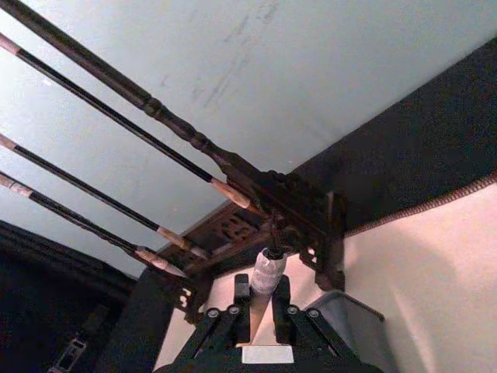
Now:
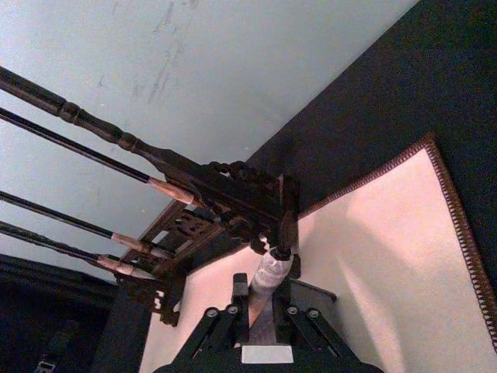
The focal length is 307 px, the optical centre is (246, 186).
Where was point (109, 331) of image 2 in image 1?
[123, 323]
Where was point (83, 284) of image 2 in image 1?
[103, 273]
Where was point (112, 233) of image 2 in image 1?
[158, 226]
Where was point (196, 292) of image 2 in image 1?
[225, 296]
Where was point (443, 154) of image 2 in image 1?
out of view
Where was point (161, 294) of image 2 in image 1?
[189, 293]
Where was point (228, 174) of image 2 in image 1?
[284, 184]
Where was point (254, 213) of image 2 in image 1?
[305, 225]
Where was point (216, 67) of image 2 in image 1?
[276, 81]
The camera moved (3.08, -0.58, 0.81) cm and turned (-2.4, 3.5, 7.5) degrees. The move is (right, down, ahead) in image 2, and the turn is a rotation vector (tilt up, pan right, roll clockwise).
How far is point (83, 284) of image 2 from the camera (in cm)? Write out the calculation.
In image 1: (103, 273)
Lens distortion: small
Corrected for the turn = (103, 273) rotated by (2.4, -3.5, -7.5) degrees = (94, 281)
Parallax in x = 94 - 83 = 11 px
Pixels from centre = 94 - 246 = -152 px
Depth = (focal length · move right - pixels from centre · move ahead) / parallax = (307 · 3.08 - (-152) · 0.81) / 11 = (945.56 - (-123.12)) / 11 = 1068.68 / 11 = 97.2 cm
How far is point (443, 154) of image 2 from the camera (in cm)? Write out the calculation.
In image 1: out of view, so can't triangulate
Depth by eye ≈ 18.8 cm
